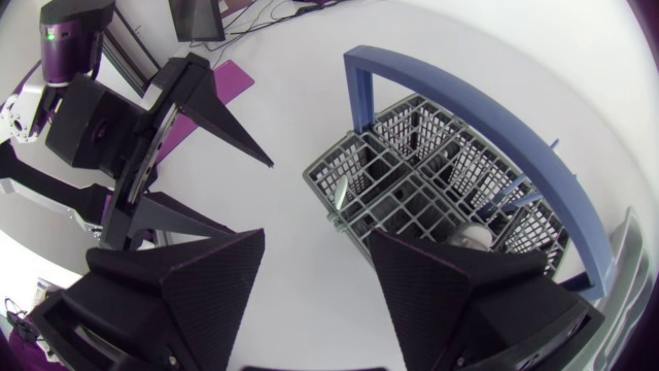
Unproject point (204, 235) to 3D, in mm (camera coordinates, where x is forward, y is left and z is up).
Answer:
(141, 78, -42)

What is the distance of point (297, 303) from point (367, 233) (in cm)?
16.3

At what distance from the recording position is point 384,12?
582 millimetres

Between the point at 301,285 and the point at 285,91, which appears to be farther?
the point at 285,91

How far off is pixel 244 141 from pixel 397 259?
0.120 meters

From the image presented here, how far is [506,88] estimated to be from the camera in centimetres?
33.0

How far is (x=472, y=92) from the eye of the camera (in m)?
0.082

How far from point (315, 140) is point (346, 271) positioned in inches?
8.32

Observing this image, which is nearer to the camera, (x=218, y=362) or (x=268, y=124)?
(x=218, y=362)

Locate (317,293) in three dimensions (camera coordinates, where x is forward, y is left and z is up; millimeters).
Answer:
(260, 3, -146)

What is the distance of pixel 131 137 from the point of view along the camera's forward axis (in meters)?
0.113

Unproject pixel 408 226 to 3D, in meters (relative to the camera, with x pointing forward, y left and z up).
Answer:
(0.158, -0.063, -0.038)

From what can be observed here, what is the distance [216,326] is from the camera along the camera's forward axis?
6.1 centimetres

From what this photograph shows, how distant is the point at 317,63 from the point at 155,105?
439mm

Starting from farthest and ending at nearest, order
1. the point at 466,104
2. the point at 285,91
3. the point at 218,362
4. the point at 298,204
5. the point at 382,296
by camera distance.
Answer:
the point at 285,91, the point at 298,204, the point at 382,296, the point at 466,104, the point at 218,362

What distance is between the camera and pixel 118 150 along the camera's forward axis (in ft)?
0.356

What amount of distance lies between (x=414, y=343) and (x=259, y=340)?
0.859 feet

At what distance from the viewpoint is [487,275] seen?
0.133 feet

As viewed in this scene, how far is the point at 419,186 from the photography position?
0.567 feet

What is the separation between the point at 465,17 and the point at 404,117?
0.570 meters

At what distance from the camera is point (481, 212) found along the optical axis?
147mm

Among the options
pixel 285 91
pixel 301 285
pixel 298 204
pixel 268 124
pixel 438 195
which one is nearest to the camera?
pixel 438 195

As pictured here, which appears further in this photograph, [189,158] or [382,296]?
[189,158]
